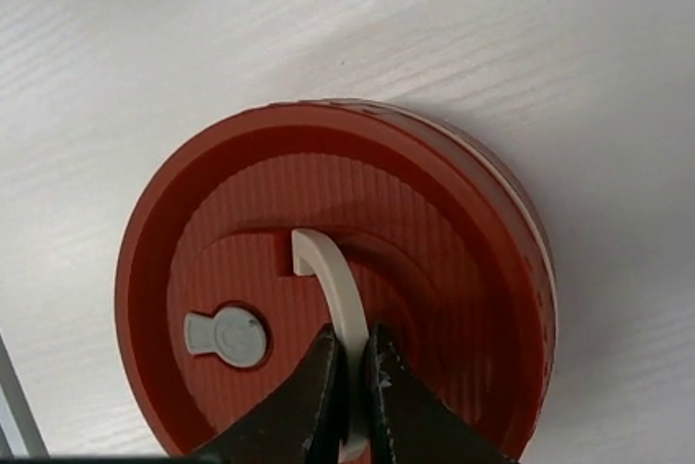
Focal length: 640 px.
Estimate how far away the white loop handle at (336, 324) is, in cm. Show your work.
Real span ≈ 4.9 cm
Edges: (314, 230), (366, 445)
Span in pixels = √((366 - 314)² + (445 - 230)²) = 221 px
Depth = focal length × real span / span in pixels = 640 × 4.9 / 221 = 14.2 cm
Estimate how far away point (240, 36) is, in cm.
21.4
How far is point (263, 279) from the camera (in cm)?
15.7
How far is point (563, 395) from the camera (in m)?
0.204
